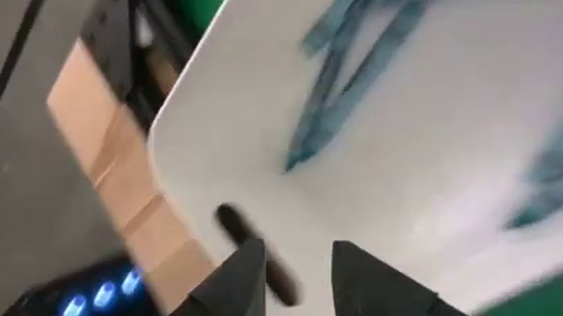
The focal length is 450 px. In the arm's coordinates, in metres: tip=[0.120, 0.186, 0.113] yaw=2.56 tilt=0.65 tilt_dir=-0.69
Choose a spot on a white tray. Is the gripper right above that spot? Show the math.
White tray: pixel (413, 189)
Where the gripper would land: (445, 162)
Error right in the picture ≈ -0.014 m
Error up in the picture ≈ -0.015 m
Picture right, in the arm's axes = (cos(yaw), sin(yaw)) = (cos(2.56), sin(2.56)) = (-0.836, 0.549)
Picture up, in the arm's axes = (-sin(yaw), cos(yaw)) = (-0.549, -0.836)
Move = error right × picture right + error up × picture up = -0.014 × (-0.836, 0.549) + (-0.015) × (-0.549, -0.836) = (0.020, 0.005) m
New position = tip + move = (0.120, 0.186) + (0.020, 0.005) = (0.140, 0.191) m
Distance to move = √(0.020² + 0.005²) = 0.021 m
Lined up (within 0.02 m)? 0.021 ≥ 0.02, so no
